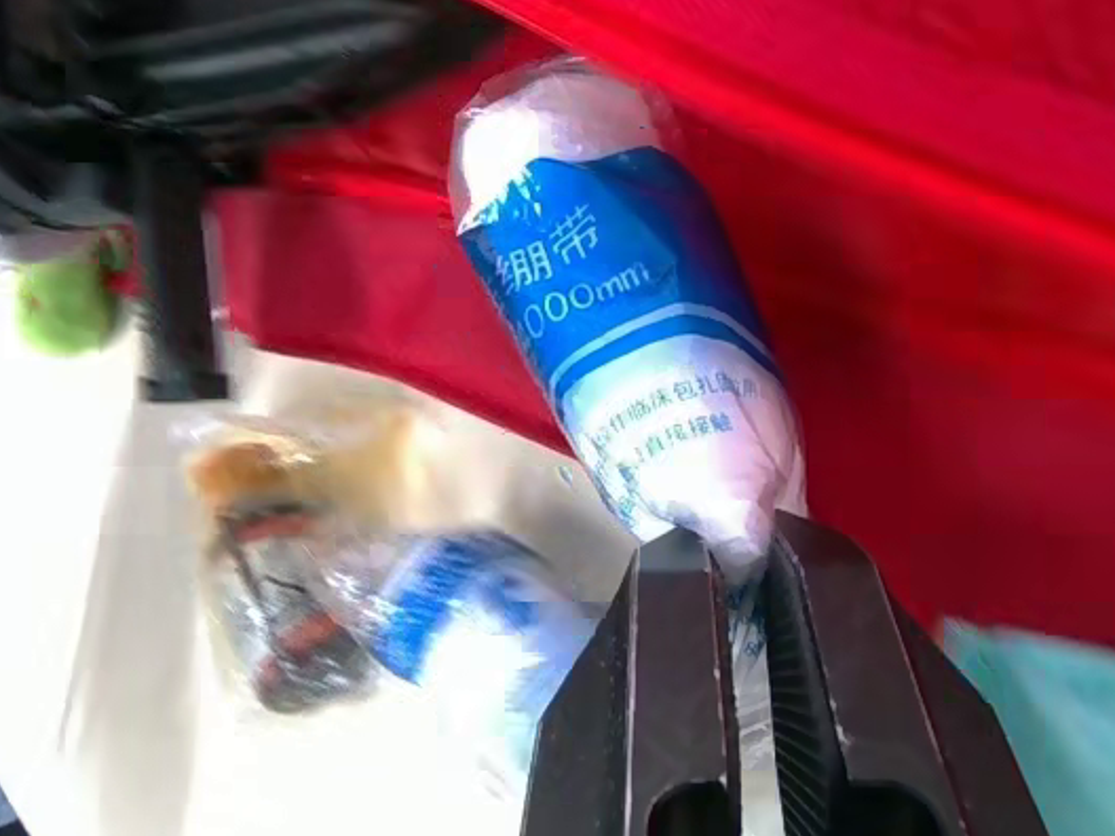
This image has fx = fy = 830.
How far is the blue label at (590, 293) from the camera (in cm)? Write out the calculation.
Physical size ~ 3.2 cm
Opposite edges: (511, 325), (725, 240)
Size in pixels = sqrt((725 - 511)**2 + (325 - 240)**2) = 230 px
Depth = focal length * physical size / size in pixels = 830 * 3.2 / 230 = 11.5 cm
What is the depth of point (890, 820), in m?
0.060
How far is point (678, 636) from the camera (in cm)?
7.0
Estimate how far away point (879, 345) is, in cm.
11.4
